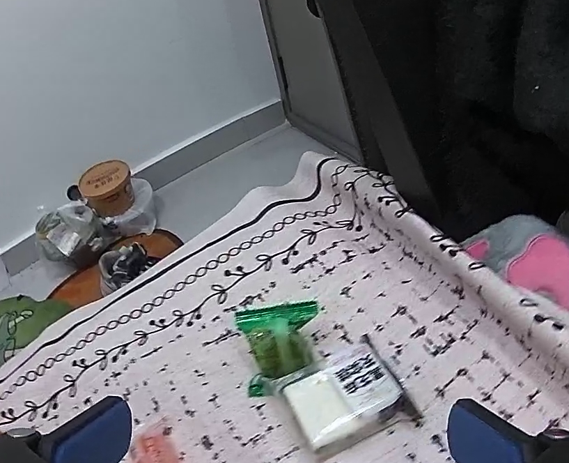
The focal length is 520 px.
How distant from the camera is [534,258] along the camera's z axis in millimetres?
309

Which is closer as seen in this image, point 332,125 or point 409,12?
point 409,12

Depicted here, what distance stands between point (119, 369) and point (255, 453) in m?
0.13

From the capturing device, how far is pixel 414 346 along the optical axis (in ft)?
1.07

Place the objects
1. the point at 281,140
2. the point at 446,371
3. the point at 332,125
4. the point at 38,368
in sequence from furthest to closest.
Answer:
the point at 281,140 → the point at 332,125 → the point at 38,368 → the point at 446,371

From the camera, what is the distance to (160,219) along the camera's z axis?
1.33 meters

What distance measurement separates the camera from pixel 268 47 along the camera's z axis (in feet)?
4.68

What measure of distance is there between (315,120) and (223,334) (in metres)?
1.14

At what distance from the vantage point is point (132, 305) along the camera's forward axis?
1.383 ft

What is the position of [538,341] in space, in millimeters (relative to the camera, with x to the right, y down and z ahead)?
(147, 61, 270)

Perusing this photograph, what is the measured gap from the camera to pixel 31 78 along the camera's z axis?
112.8 cm

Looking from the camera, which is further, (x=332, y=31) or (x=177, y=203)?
(x=177, y=203)

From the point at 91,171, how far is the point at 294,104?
61.4 centimetres

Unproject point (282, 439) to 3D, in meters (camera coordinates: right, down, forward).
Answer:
(-0.001, 0.127, 0.300)

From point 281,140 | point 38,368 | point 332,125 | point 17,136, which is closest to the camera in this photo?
point 38,368

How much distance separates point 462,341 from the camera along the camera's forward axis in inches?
12.45

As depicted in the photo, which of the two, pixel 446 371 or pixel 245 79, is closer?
pixel 446 371

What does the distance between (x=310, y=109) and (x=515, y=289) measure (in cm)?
120.7

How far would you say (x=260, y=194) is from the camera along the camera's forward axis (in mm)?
492

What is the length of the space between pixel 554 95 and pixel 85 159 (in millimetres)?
1255

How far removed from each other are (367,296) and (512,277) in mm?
105

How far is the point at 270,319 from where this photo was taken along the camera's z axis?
33.2 centimetres

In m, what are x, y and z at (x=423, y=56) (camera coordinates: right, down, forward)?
(0.095, -0.122, 0.337)
